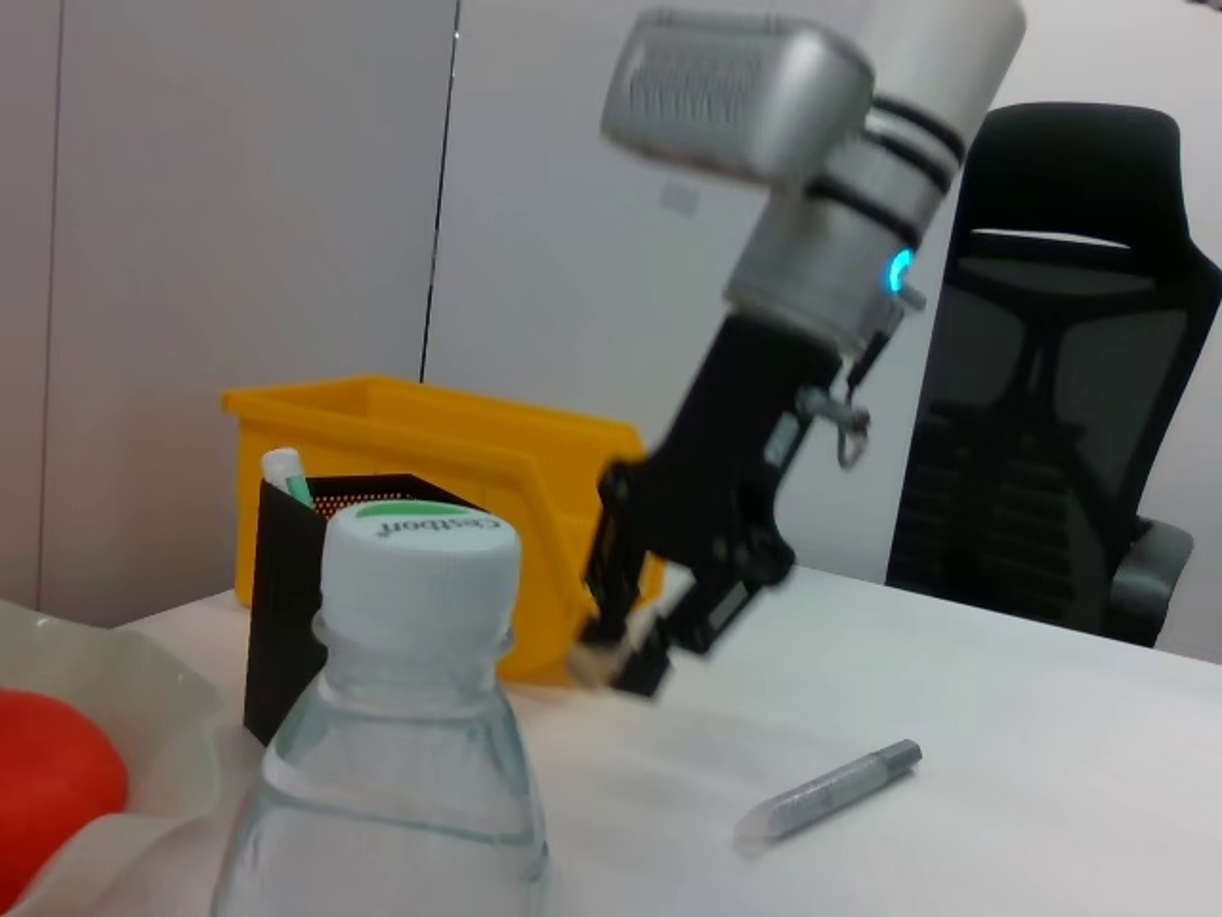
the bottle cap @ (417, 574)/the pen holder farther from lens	the pen holder
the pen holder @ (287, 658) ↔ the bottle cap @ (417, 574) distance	31.0 centimeters
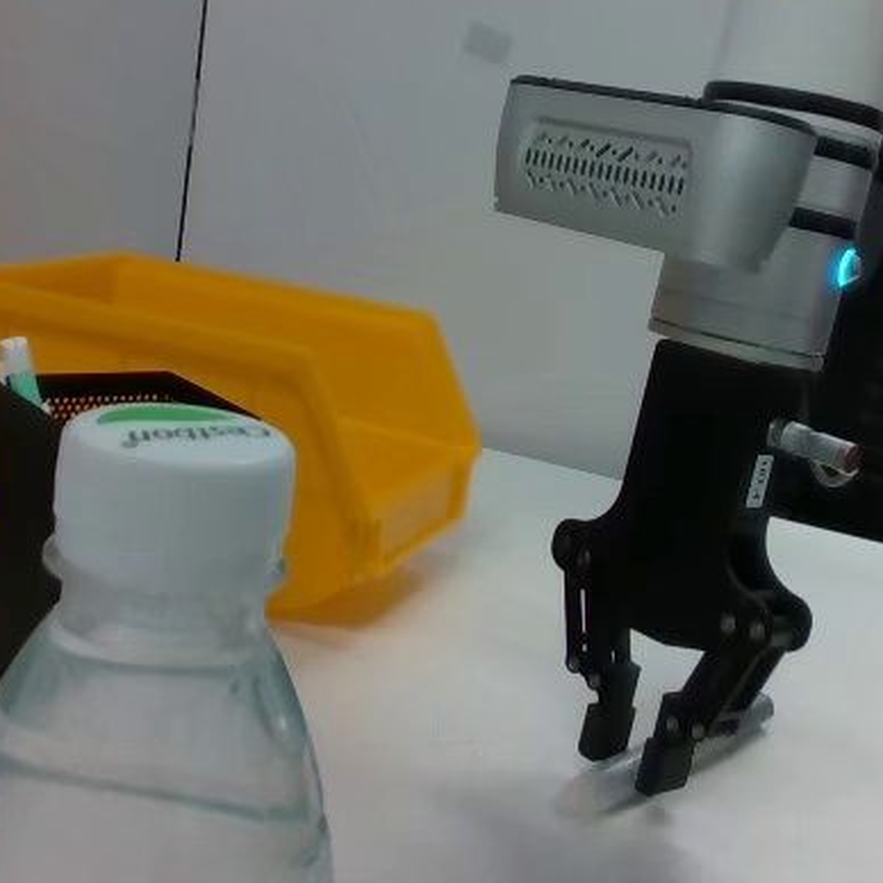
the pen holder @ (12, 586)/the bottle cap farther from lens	the pen holder
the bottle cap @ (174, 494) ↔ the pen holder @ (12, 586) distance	31.1 centimeters
